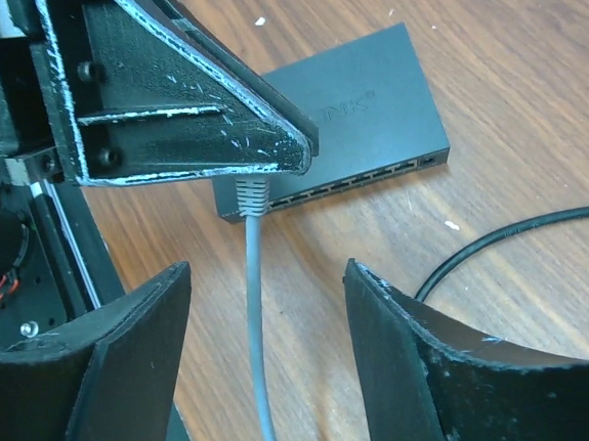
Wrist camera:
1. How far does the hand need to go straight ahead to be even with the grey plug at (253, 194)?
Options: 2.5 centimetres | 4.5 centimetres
2.5 centimetres
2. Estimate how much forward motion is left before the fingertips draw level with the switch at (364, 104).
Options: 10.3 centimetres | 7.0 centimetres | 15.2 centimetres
15.2 centimetres
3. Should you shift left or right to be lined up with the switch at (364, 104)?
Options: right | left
right
